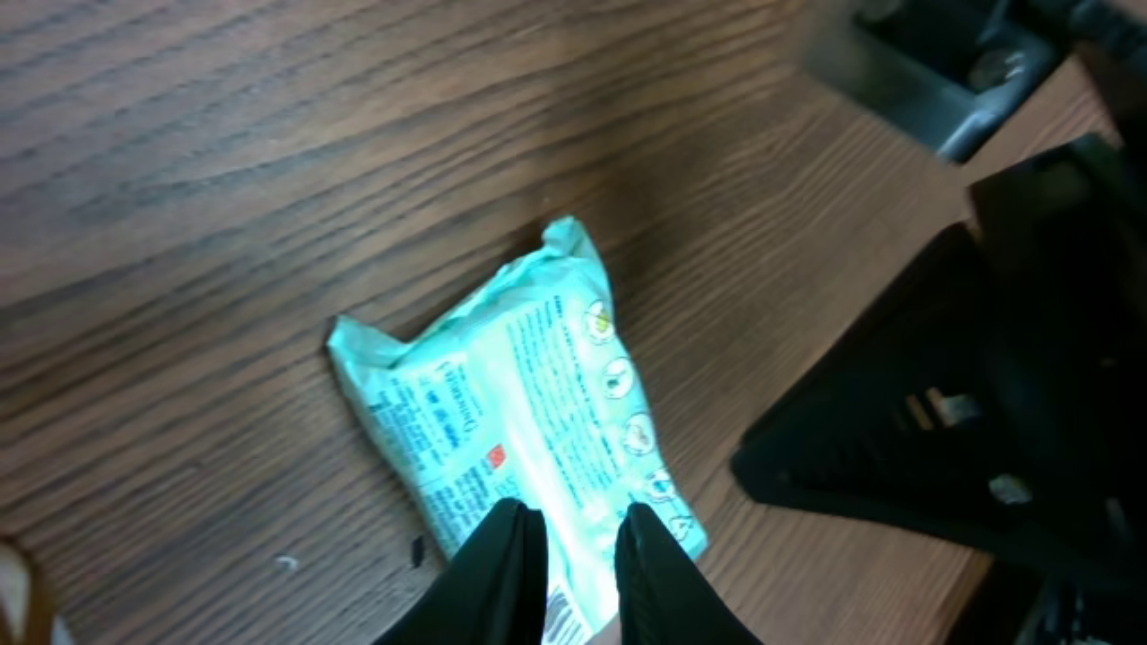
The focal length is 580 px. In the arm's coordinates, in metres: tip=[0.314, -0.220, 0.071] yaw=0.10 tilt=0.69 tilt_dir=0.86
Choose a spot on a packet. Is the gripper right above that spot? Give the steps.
Packet: pixel (499, 405)
Where the gripper would land: (455, 461)
Error right in the picture: about 0.012 m
Error up in the picture: about 0.013 m
Picture right, in the arm's axes = (cos(yaw), sin(yaw)) = (cos(0.10), sin(0.10)) = (0.995, 0.100)
Picture up, in the arm's axes = (-sin(yaw), cos(yaw)) = (-0.100, 0.995)
Move = error right * picture right + error up * picture up = 0.012 * (0.995, 0.100) + 0.013 * (-0.100, 0.995) = (0.011, 0.014) m
Goal = tip + move = (0.314, -0.220) + (0.011, 0.014) = (0.325, -0.206) m
Length of the move = sqrt(0.011^2 + 0.014^2) = 0.018 m
Lined up (within 0.02 m)? 0.018 < 0.02, so yes
